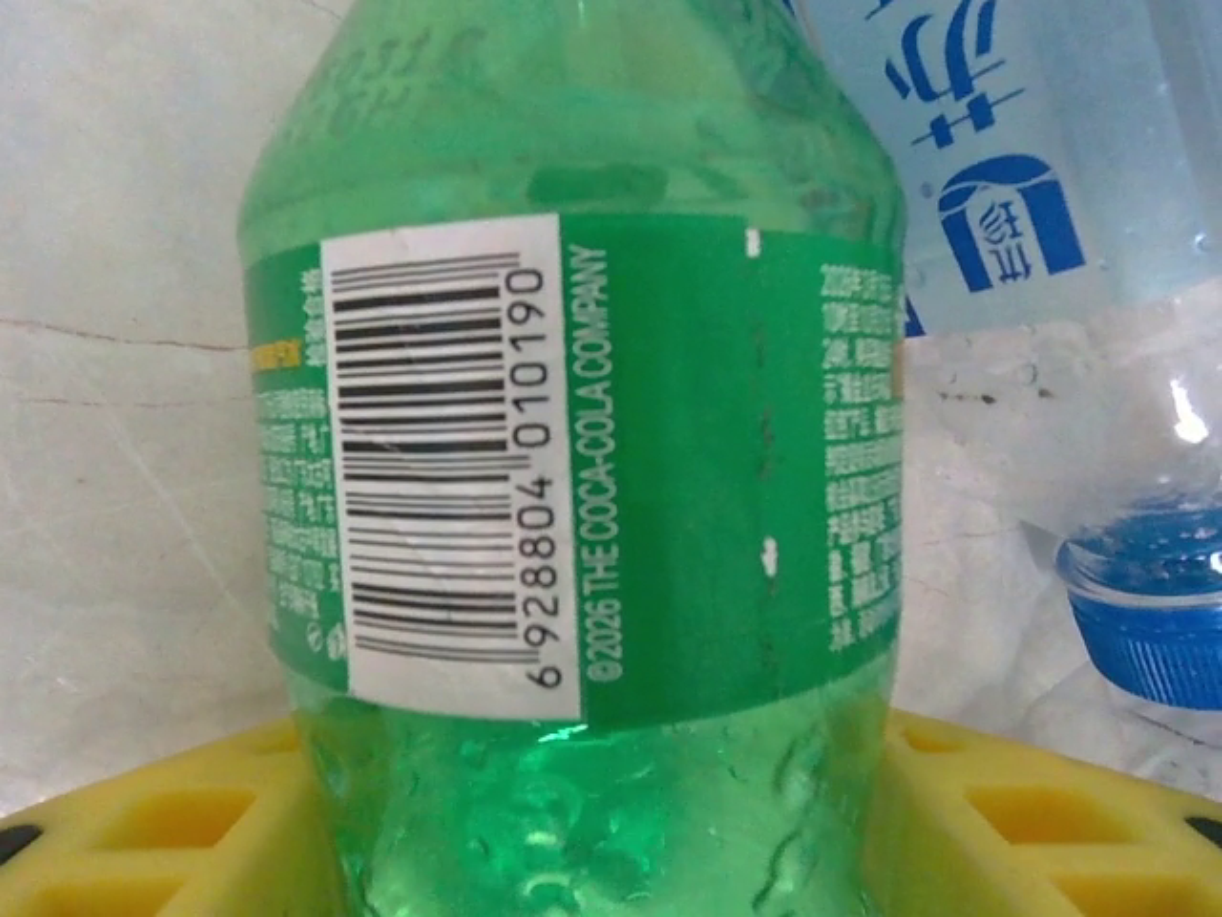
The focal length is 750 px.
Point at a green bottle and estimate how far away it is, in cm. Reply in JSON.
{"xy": [569, 247], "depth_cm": 5.3}
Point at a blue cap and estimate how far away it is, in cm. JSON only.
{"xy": [1142, 577], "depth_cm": 10.4}
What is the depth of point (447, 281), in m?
0.055
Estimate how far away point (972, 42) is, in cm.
7.0
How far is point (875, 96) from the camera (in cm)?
8.0
